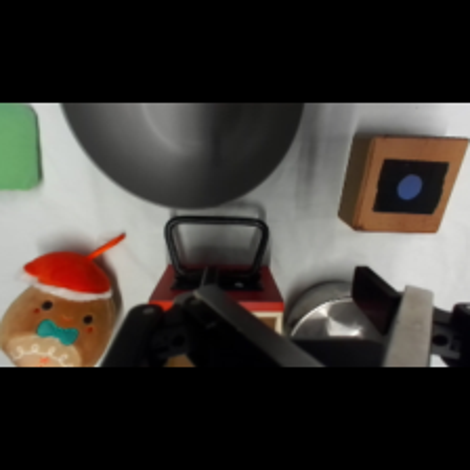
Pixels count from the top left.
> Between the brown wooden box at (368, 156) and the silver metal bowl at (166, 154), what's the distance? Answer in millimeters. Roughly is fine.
187 mm.
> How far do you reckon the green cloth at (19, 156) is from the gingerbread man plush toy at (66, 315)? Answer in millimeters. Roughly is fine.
153 mm.
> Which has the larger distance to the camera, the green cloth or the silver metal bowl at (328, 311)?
The silver metal bowl.
